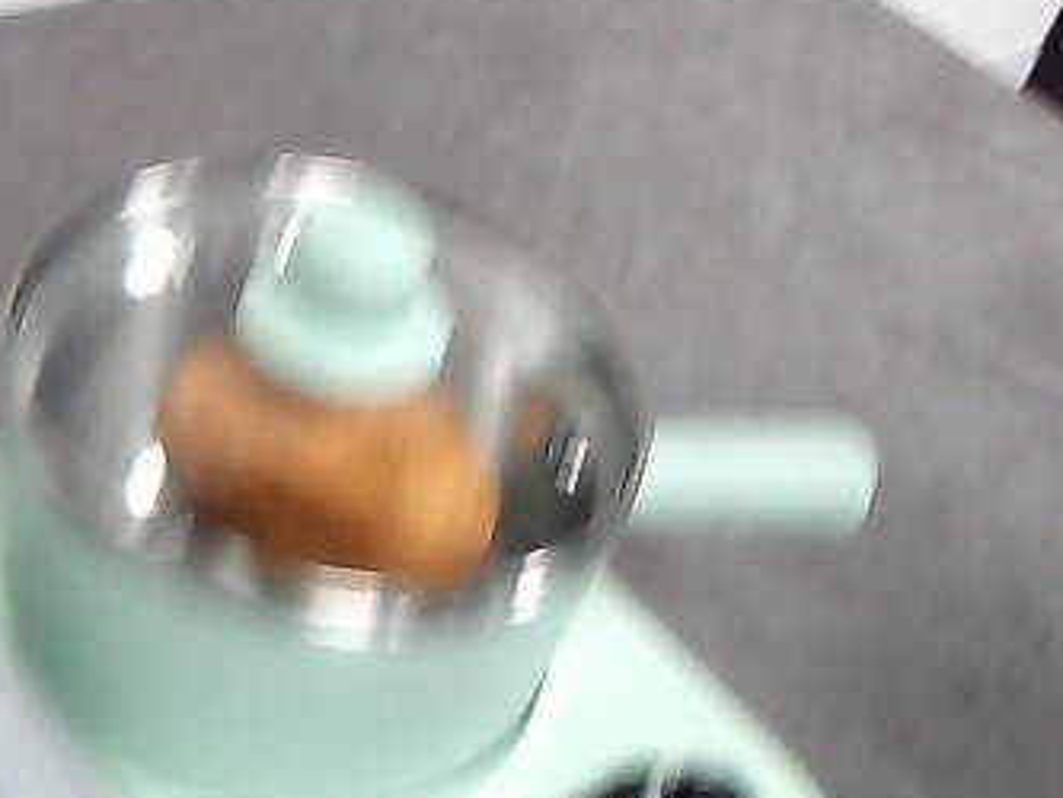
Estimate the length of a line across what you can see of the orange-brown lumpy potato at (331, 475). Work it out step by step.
True span ≈ 9.1 cm
Edge pixels: (156, 432), (497, 517)
Span in the image = √((497 − 156)² + (517 − 432)²) = 351 px
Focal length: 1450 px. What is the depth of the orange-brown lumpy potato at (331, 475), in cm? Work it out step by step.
Depth = focal length × true span / span in the image = 1450 × 9.1 / 351 = 37.6 cm
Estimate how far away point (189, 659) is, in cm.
31.9
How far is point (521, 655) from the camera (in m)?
0.34
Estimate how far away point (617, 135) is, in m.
0.73
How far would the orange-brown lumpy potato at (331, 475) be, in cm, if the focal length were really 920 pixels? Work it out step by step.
Depth = focal length × true span / span in the image = 920 × 9.1 / 351 = 23.9 cm
